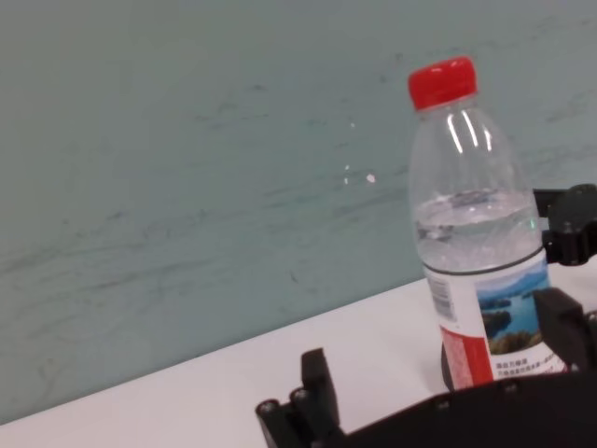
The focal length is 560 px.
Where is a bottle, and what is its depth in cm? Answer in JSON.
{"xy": [480, 232], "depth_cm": 27.5}
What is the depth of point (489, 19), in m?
0.568
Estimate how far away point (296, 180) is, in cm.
56.2
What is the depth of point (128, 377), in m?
0.568
